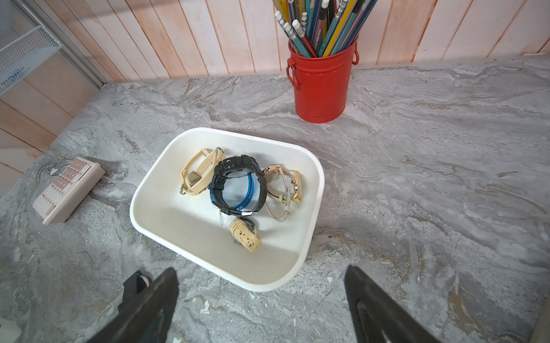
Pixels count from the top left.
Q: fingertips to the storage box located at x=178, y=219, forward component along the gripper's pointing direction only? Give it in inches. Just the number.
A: 6.9
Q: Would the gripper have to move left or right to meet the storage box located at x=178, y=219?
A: left
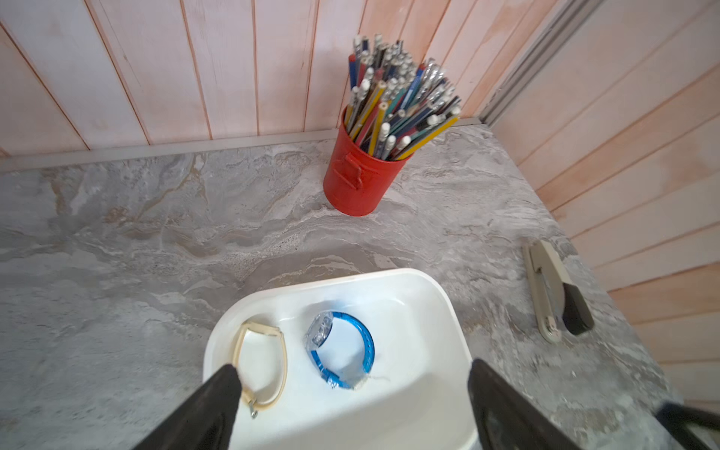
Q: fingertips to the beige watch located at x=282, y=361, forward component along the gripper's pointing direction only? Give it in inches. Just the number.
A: 4.3
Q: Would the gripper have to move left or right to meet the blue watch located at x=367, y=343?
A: right
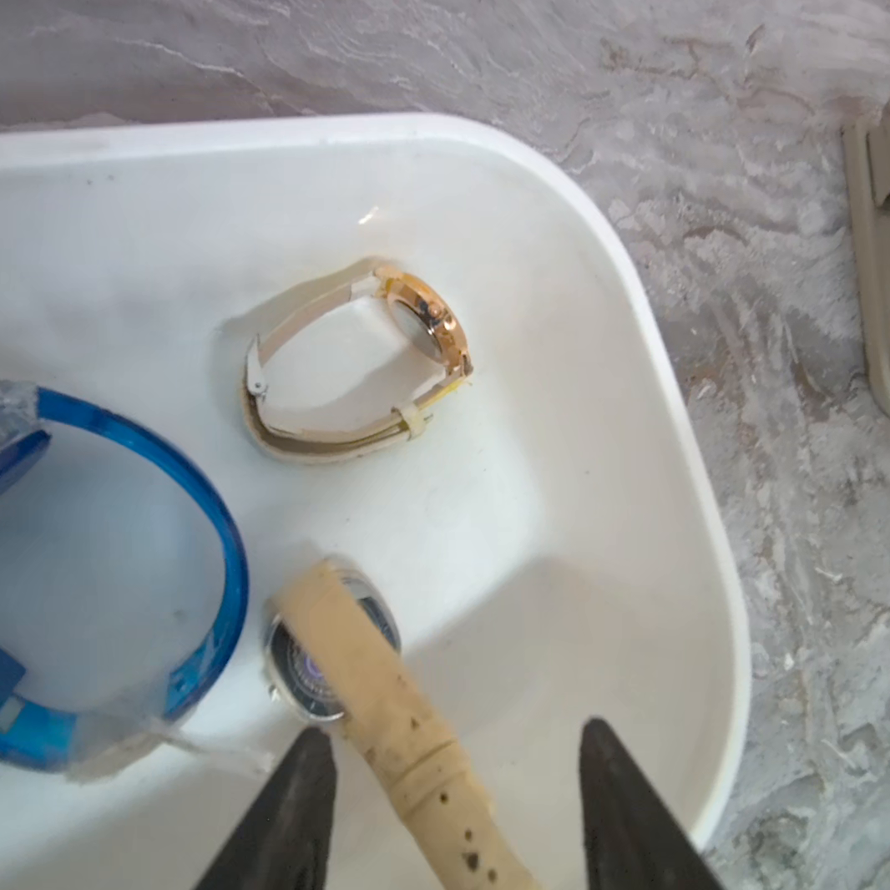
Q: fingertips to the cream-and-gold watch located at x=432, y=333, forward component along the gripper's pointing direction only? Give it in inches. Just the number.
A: 3.7
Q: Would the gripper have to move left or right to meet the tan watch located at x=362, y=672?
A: left
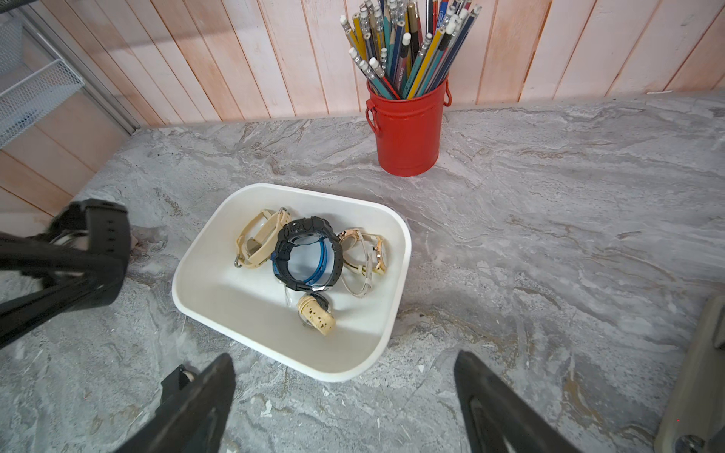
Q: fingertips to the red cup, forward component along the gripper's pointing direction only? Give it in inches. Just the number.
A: 10.7
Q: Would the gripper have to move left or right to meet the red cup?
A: right
